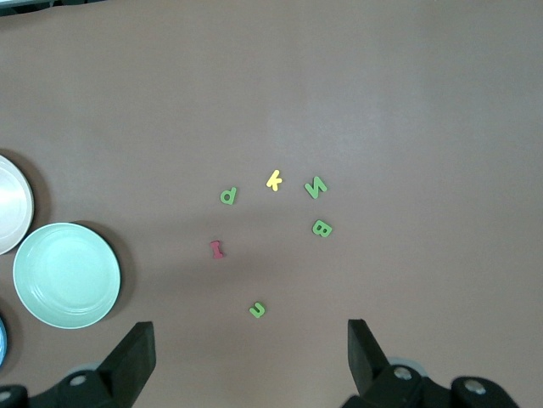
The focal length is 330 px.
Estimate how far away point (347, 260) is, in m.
0.597
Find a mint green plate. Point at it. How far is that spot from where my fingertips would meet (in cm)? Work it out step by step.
Where the fingertips would meet: pixel (251, 325), depth ≈ 16.4 cm
Mint green plate: pixel (66, 274), depth ≈ 61.6 cm
Forward = object depth - fingertip depth = 61.6 - 16.4 = 45.2 cm
Right of the fingertips ≈ -38.0 cm
Down from the fingertips ≈ 7.2 cm
Total distance = √(forward² + right² + down²) = √(45.2² + (-38.0)² + 7.2²) = 59.5 cm
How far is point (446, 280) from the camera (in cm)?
59.4
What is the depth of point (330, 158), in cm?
57.9
